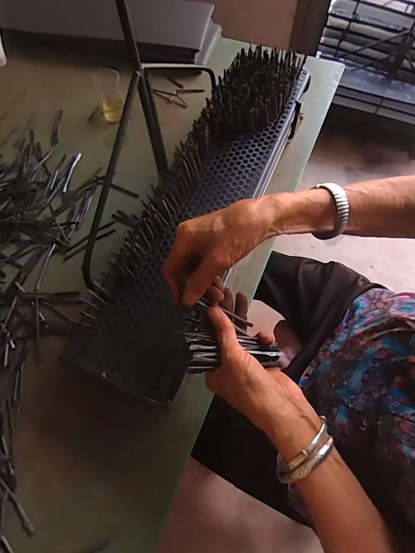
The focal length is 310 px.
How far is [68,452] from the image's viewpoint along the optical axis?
398 mm

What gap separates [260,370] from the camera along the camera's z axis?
292 mm

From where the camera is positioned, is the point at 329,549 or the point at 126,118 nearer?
the point at 329,549

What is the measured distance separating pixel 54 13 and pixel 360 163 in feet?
4.13

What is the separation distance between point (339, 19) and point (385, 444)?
169.6cm

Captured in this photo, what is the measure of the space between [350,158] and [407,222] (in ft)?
4.00

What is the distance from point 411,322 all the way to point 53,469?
484 mm

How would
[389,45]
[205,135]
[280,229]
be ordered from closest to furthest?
[280,229] → [205,135] → [389,45]

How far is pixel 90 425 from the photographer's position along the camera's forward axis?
1.342ft

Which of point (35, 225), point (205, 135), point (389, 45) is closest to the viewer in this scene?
point (205, 135)

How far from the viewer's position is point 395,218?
1.167 ft

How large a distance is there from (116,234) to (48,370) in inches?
9.26

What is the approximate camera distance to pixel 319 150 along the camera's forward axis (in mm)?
1398

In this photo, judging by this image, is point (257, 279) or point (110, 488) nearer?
point (110, 488)

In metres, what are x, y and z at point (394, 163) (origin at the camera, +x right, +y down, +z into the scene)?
(0.851, -0.512, 1.399)

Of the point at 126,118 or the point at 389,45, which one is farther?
the point at 389,45

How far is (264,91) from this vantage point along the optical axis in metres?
0.49

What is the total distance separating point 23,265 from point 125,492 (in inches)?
14.72

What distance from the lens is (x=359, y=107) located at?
1266 mm

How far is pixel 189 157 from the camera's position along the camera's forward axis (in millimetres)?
446

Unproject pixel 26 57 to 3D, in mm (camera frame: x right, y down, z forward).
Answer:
(-433, -525, 738)

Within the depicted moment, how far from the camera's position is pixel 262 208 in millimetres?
300

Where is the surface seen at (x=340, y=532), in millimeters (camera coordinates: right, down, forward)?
(105, 202, 243)
